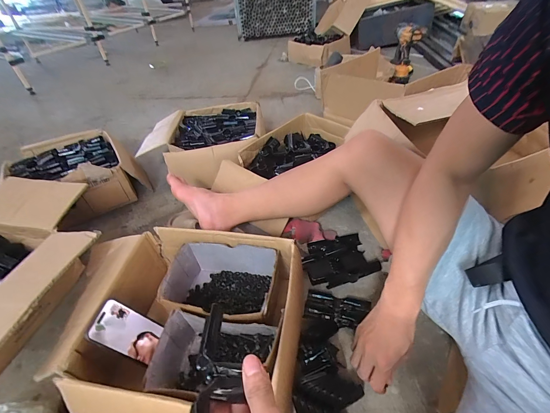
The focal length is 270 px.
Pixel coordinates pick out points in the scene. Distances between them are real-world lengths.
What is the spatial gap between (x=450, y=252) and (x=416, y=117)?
326 millimetres

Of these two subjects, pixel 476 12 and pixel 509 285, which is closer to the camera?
pixel 509 285

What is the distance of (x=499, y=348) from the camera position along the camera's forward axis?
0.350 metres

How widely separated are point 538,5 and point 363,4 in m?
2.041

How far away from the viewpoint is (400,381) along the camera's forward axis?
46.3 cm

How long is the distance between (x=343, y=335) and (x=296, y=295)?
15.1 centimetres

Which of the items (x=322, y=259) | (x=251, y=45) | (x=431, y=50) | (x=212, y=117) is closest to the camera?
(x=322, y=259)

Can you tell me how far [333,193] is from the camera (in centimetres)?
57.9

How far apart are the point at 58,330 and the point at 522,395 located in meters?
0.801

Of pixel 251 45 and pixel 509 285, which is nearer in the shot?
pixel 509 285

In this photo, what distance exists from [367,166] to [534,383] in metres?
0.369

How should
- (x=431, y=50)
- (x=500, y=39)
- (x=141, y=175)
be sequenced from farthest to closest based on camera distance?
1. (x=431, y=50)
2. (x=141, y=175)
3. (x=500, y=39)

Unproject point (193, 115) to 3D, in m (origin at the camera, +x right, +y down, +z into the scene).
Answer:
(-0.335, -0.373, 1.112)

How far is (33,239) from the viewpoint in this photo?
2.283ft

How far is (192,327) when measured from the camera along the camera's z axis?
0.526 m

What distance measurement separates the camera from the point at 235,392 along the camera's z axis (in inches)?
9.40

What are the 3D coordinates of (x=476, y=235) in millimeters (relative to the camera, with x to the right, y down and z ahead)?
(329, 47, 443)

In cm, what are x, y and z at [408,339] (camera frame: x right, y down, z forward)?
(20.2, 20.1, 40.9)

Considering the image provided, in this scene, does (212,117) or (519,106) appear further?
(212,117)

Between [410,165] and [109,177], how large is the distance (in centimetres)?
80.2

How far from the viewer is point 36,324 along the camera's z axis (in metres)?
0.583

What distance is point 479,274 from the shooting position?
1.245 ft

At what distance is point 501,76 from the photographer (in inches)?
10.96
